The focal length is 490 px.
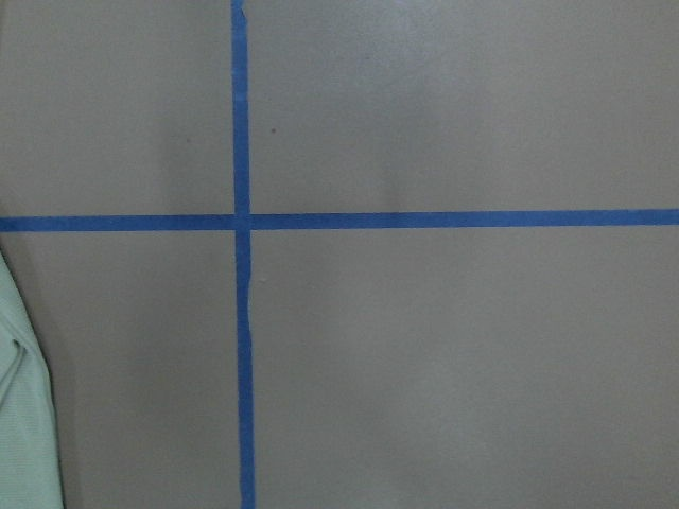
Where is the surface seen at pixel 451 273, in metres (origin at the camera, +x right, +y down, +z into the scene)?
(0.070, 0.013, 0.312)

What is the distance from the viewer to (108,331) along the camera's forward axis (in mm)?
318

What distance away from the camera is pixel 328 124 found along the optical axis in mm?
310

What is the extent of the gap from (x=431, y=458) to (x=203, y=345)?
16.5 cm

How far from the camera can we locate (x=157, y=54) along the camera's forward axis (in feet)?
1.01

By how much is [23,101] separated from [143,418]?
218 mm

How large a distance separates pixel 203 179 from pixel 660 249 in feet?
0.96

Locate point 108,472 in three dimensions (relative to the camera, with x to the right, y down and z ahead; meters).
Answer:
(-0.153, 0.145, 0.323)

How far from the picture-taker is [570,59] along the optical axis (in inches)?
12.02

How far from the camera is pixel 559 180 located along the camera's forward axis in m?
0.31

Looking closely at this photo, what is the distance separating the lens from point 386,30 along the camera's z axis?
0.31m

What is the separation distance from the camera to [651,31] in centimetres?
30.3

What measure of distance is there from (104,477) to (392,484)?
189mm

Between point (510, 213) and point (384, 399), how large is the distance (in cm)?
14.3

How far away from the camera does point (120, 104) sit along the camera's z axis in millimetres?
311

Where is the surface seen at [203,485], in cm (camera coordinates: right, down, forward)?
(-9.0, 15.3, 32.2)

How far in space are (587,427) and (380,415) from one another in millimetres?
133

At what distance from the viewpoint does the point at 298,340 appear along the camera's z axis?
12.45 inches
